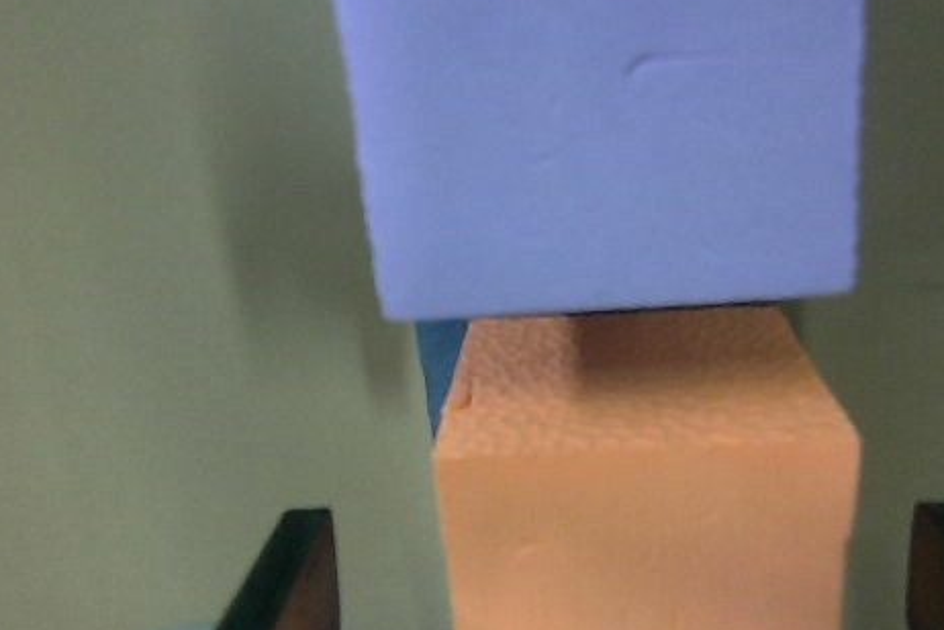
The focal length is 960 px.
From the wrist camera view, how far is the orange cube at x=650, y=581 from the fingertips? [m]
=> 0.032 metres
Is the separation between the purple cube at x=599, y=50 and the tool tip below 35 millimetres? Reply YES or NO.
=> NO
